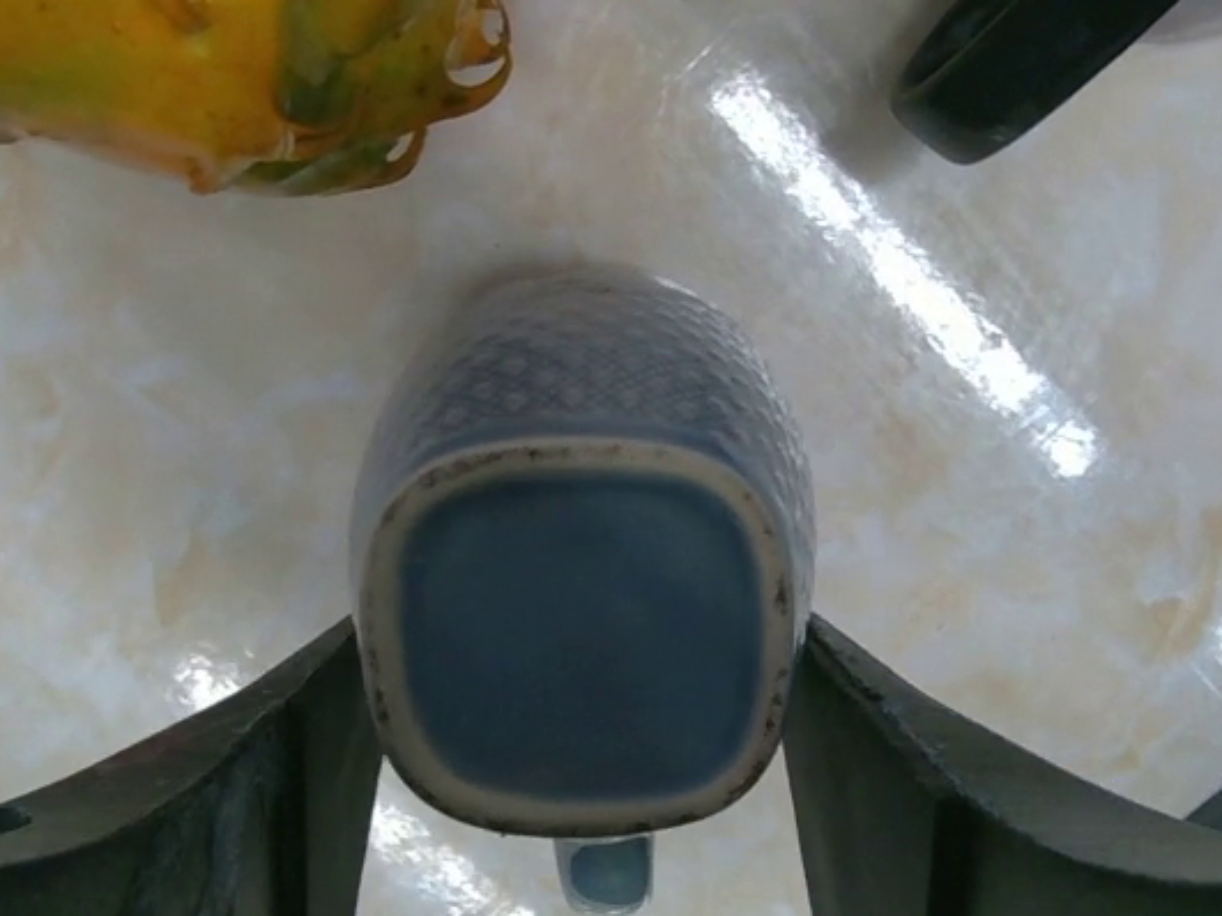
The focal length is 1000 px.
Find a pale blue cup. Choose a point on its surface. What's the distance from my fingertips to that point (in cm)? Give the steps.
Where the fingertips would meet: at (586, 632), depth ≈ 14.9 cm
Pale blue cup: at (581, 539), depth ≈ 9.4 cm
Ahead = object depth - fingertip depth = 9.4 - 14.9 = -5.5 cm
Right of the fingertips ≈ 0.1 cm
Down from the fingertips ≈ -1.6 cm
Distance = sqrt(ahead^2 + right^2 + down^2) = sqrt((-5.5)^2 + 0.1^2 + (-1.6)^2) = 5.7 cm
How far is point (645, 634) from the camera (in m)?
0.097
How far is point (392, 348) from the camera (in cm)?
17.8
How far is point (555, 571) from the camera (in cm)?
9.5
